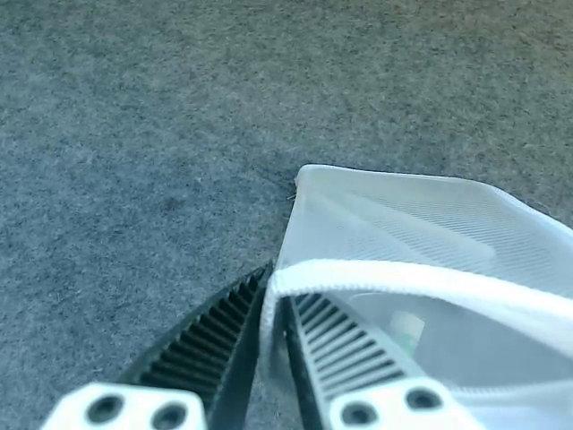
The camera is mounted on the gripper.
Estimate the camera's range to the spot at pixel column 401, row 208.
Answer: 0.272 m.
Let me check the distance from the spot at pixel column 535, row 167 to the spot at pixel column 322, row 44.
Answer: 0.196 m.
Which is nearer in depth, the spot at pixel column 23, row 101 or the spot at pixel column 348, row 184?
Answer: The spot at pixel column 348, row 184.
